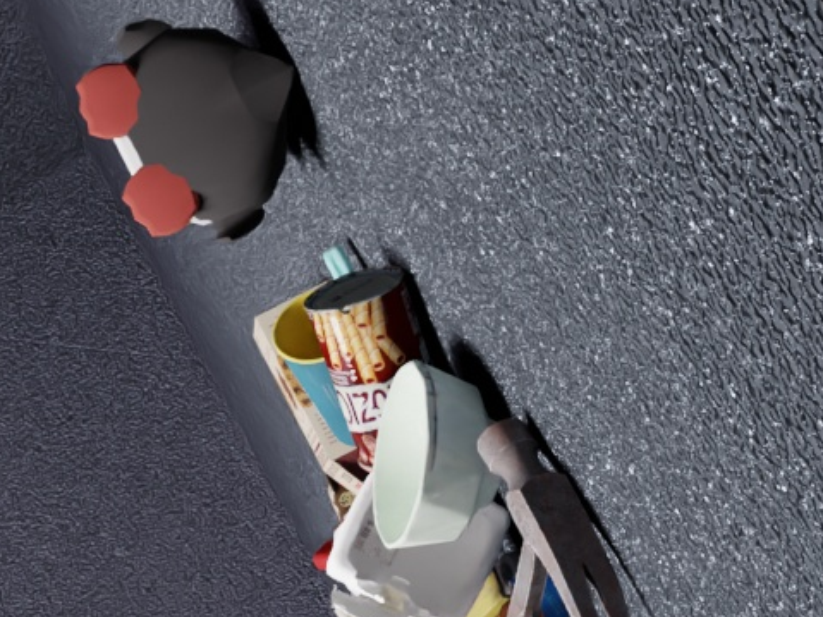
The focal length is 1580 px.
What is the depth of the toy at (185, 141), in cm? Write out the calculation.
Edges: (76, 90), (296, 90)
True size ≈ 15.6 cm
Apparent size = 296 - 76 = 220 px
Depth = focal length × true size / apparent size = 1580 × 15.6 / 220 = 112.0 cm
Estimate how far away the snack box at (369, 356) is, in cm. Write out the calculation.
Edges: (312, 292), (372, 465)
True size ≈ 12.2 cm
Apparent size = √((372 - 312)² + (465 - 292)²) = 183 px
Depth = focal length × true size / apparent size = 1580 × 12.2 / 183 = 105.3 cm
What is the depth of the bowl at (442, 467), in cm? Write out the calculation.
Edges: (419, 361), (419, 546)
True size ≈ 11.6 cm
Apparent size = 546 - 361 = 185 px
Depth = focal length × true size / apparent size = 1580 × 11.6 / 185 = 99.1 cm
